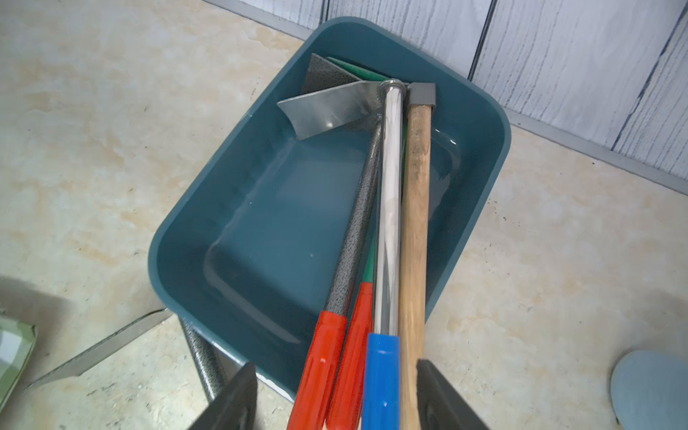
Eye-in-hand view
1. does the speckled grey shaft at column 359, row 221 fall within 0.07 m of gripper tips
Write 1 for yes and 0 for no.
0
